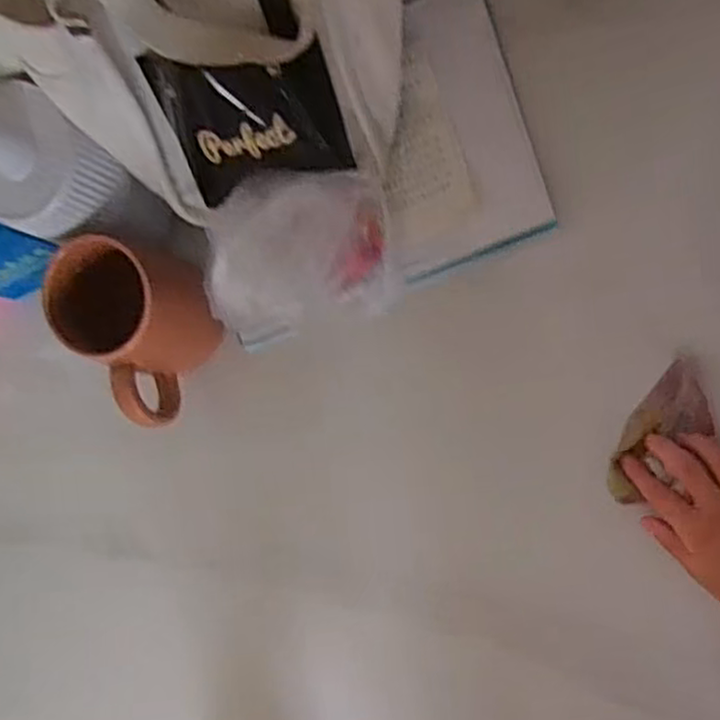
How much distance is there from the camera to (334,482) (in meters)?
0.536

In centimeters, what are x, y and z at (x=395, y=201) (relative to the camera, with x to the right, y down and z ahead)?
(3.4, -10.4, 51.3)

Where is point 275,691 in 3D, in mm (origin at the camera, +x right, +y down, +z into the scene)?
(-68, 278, 537)

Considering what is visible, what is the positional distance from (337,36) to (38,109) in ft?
0.661

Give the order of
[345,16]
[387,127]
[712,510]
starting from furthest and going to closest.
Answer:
1. [387,127]
2. [345,16]
3. [712,510]

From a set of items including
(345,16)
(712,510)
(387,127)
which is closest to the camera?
(712,510)

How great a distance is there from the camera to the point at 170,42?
453 millimetres

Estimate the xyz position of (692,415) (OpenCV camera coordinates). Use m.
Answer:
(0.238, 0.038, 0.438)

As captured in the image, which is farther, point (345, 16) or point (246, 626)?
point (246, 626)

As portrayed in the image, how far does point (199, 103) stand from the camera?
1.671ft

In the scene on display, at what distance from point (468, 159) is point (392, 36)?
8.6 centimetres

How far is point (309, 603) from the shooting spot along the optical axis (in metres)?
0.536

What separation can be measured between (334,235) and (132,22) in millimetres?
148

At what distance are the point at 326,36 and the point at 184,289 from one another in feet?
0.704

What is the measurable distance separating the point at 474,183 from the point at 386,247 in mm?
79

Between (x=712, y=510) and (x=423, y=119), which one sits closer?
(x=712, y=510)

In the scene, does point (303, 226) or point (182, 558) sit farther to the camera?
point (182, 558)

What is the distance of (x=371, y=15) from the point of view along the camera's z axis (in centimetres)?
46.9

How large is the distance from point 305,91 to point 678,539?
38.6 cm

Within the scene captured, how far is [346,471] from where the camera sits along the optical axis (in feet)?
1.753

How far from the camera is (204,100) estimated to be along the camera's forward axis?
510 mm

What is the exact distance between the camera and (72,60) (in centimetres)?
48.0

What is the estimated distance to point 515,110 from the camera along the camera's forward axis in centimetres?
50.9
